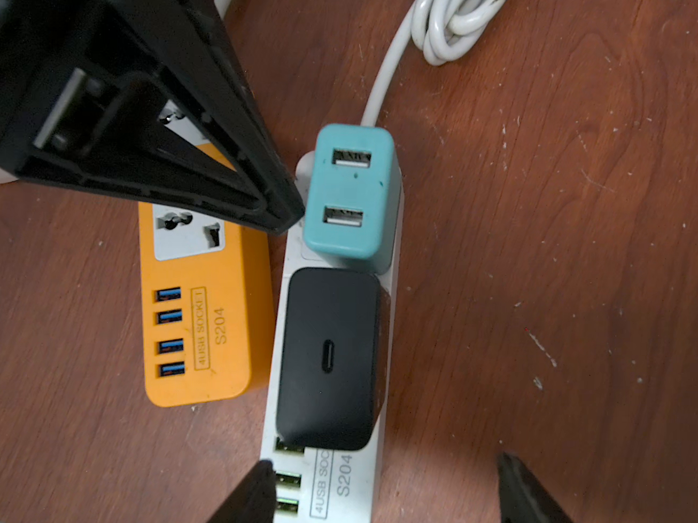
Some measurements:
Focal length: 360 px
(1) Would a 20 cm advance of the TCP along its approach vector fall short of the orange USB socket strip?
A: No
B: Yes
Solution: A
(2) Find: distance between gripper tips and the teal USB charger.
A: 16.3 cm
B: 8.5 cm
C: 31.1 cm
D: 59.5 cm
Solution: B
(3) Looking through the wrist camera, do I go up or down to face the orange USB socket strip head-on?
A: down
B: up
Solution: B
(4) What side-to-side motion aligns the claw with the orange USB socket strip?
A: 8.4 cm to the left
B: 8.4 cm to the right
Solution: A
